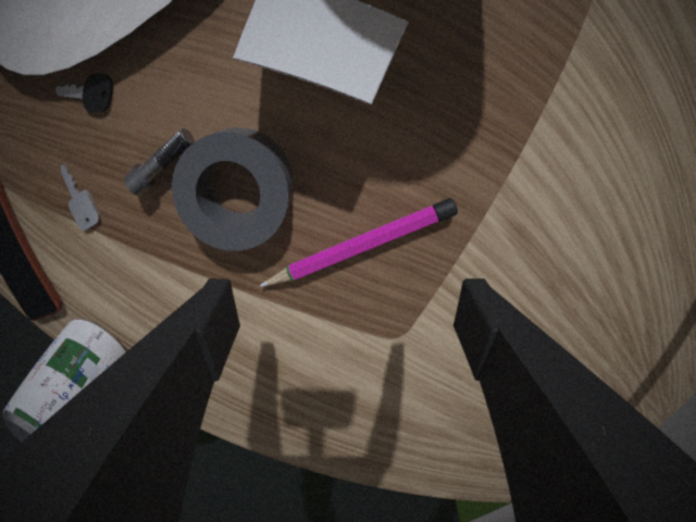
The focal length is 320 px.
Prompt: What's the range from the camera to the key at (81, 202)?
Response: 15.0 cm

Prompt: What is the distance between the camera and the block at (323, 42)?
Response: 8.8 cm

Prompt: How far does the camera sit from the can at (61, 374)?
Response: 14.9 cm

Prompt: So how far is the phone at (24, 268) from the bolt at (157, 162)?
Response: 17.7 cm

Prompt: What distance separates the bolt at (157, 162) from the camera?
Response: 13.4 cm

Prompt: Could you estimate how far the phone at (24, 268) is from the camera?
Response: 16.5 cm

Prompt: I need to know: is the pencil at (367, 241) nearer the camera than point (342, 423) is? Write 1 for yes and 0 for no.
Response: 1

